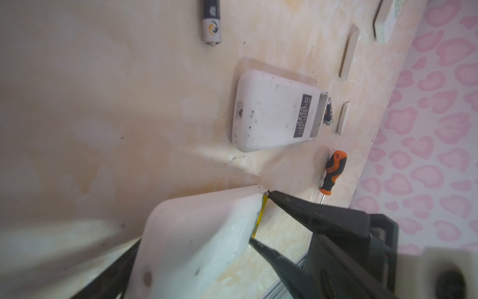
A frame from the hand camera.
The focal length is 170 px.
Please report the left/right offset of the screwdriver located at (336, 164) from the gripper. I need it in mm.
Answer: Estimate: 184 mm to the right.
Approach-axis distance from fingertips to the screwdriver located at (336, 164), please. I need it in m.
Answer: Estimated 0.185 m.
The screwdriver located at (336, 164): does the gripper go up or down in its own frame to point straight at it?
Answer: Go down.
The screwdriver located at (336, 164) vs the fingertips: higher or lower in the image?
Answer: In the image, the screwdriver located at (336, 164) appears higher than the fingertips.
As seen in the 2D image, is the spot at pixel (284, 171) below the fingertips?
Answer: No.
